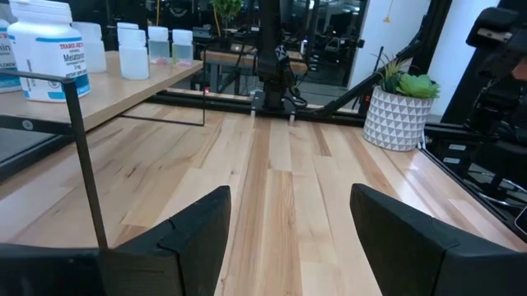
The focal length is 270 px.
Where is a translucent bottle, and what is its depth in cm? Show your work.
Location: (158, 32)
Edges: (158, 26), (158, 63)
Apparent span = 63 - 26 = 37 px
True span: about 5.8 cm
Depth = focal length * true span / apparent span = 270 * 5.8 / 37 = 42.3 cm
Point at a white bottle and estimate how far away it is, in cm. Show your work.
Location: (132, 48)
Edges: (119, 56), (146, 53)
Apparent span = sqrt((146 - 119)^2 + (56 - 53)^2) = 27 px
True span: about 3.5 cm
Depth = focal length * true span / apparent span = 270 * 3.5 / 27 = 35.0 cm
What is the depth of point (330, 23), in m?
3.807
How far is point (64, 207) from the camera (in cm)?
32.8
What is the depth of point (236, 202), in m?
0.377
